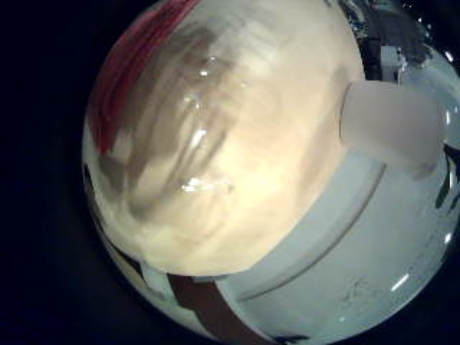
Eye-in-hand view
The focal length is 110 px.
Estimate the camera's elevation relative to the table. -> about 9.4 centimetres
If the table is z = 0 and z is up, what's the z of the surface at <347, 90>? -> about 0.0 centimetres
